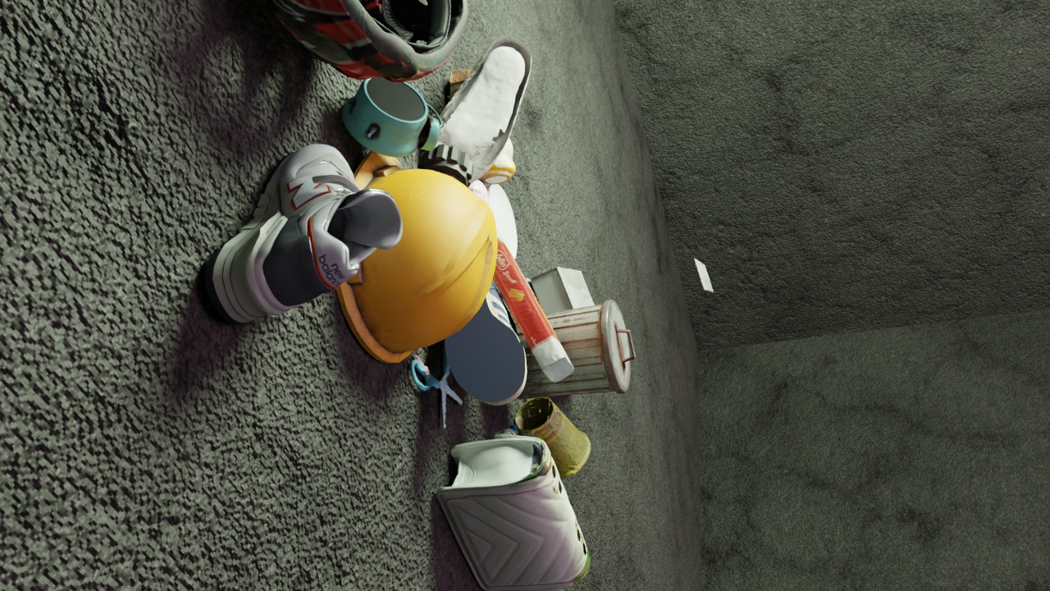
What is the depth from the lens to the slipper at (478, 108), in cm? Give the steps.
Edge pixels: (526, 48), (459, 151)
Real span across the view ≈ 16.8 cm
Span in pixels = √((526 - 459)² + (151 - 48)²) = 123 px
Focal length ≈ 750 px
Distance from the camera = focal length · real span / span in pixels = 750 · 16.8 / 123 = 102.4 cm
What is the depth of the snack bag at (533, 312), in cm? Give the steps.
Edge pixels: (497, 240), (570, 374)
Real span across the view ≈ 20.1 cm
Span in pixels = √((570 - 497)² + (374 - 240)²) = 153 px
Distance from the camera = focal length · real span / span in pixels = 750 · 20.1 / 153 = 98.5 cm
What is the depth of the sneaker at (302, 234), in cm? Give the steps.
Edge pixels: (350, 167), (220, 316)
Real span across the view ≈ 17.1 cm
Span in pixels = √((350 - 220)² + (316 - 167)²) = 198 px
Distance from the camera = focal length · real span / span in pixels = 750 · 17.1 / 198 = 64.8 cm
